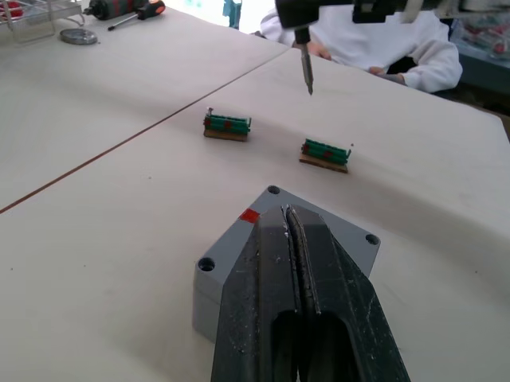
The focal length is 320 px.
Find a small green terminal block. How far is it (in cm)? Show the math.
Pixel: (220, 126)
Edges: (204, 120), (248, 132)
Size in the image = √((248 − 204)² + (132 − 120)²) = 46 px
Physical size ≈ 4.8 cm
Distance from the camera = focal length × physical size ÷ size in the image = 320 × 4.8 ÷ 46 = 33.4 cm
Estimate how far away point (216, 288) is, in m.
0.14
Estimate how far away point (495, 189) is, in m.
0.35
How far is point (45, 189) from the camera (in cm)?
23.6
